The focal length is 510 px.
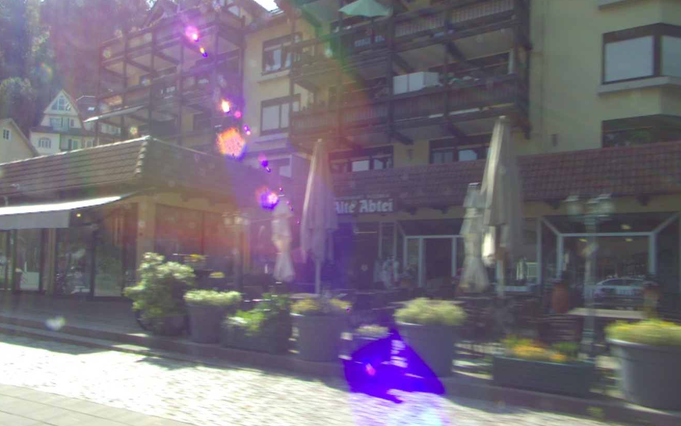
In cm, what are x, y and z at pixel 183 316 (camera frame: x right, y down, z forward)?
(-271, 171, 856)

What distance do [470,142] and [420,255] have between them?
505 centimetres

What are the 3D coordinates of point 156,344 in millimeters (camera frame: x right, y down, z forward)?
(-3049, 2081, 8169)

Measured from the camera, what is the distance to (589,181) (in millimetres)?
13919

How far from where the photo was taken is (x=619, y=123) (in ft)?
54.7

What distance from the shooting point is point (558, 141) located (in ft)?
57.5

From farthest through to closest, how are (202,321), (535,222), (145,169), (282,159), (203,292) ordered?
(282,159) → (535,222) → (145,169) → (203,292) → (202,321)

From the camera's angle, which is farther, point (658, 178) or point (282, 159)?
point (282, 159)

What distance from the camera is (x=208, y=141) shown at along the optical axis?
75.6ft

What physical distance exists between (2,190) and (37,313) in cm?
614

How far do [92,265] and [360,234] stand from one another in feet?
40.6

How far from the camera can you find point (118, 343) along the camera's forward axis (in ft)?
27.9

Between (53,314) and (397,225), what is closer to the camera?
(53,314)

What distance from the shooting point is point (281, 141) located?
914 inches

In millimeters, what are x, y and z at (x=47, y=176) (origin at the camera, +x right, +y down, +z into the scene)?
(-8765, -1039, 14833)

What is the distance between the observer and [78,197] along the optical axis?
13.8 m

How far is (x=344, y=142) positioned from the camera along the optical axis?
64.6 ft

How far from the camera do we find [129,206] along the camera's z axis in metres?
14.5

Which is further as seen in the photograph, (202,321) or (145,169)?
(145,169)

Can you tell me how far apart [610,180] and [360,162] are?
11.8 m

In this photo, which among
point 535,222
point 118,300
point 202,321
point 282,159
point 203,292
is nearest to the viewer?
point 202,321

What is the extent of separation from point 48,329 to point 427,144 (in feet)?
47.1

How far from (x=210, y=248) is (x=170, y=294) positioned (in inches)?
320
